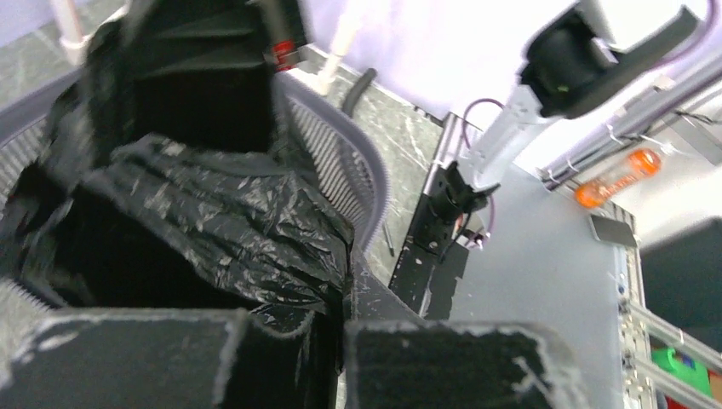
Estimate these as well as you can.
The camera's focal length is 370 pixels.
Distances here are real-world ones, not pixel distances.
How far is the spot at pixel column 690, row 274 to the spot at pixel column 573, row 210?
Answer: 55.0 cm
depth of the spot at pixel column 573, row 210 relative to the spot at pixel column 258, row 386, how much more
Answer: 85.4 cm
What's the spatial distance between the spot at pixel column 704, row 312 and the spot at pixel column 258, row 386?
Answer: 144.4 cm
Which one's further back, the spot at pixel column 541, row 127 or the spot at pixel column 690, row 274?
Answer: the spot at pixel column 690, row 274
